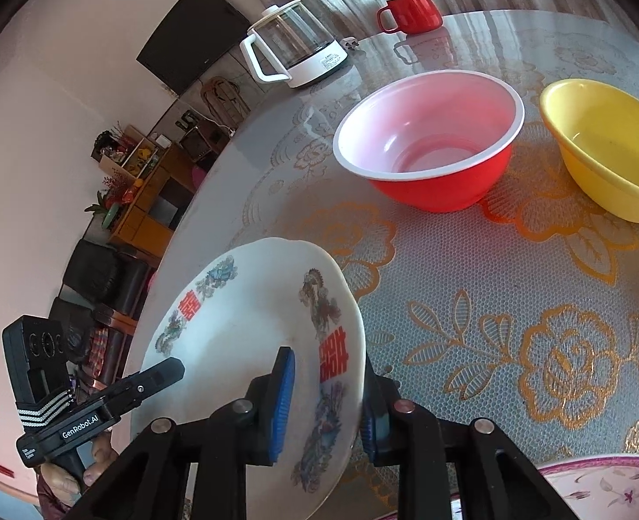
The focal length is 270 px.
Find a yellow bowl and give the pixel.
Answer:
(610, 148)

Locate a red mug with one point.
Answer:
[413, 7]

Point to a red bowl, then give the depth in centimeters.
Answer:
(431, 138), 17.3 centimeters

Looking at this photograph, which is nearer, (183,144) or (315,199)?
(315,199)

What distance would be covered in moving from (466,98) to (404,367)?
17.0cm

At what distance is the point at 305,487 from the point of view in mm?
74

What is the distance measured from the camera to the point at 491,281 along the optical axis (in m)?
0.116

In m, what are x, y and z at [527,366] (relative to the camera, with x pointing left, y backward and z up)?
(-0.093, -0.086, -0.045)

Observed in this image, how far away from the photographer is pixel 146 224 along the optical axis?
2182mm

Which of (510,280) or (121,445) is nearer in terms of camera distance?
(510,280)

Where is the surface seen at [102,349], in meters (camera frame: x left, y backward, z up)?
(1.859, -1.651, -0.709)

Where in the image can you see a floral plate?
(610, 490)

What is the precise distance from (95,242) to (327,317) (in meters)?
2.973

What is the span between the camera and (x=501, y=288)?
0.111 meters

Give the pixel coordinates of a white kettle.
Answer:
[295,47]

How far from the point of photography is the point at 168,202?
2.712 metres

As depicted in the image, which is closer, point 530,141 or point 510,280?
point 510,280

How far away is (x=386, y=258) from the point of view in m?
0.160

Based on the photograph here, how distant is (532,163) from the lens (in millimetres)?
129

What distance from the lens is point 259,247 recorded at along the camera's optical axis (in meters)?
0.175

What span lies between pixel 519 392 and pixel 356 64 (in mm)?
507

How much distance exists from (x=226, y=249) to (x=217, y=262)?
0.288 ft
